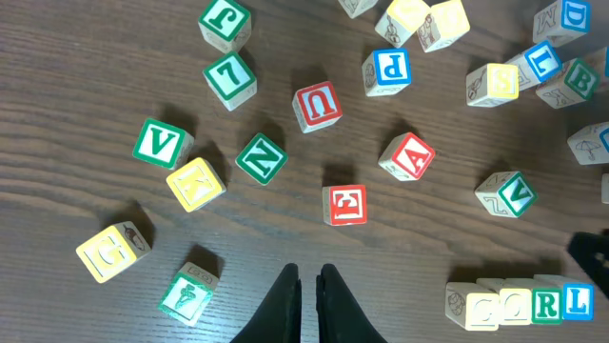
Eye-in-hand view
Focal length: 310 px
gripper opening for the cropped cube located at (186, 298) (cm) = 2.9
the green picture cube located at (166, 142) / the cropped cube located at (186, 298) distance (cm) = 11.3
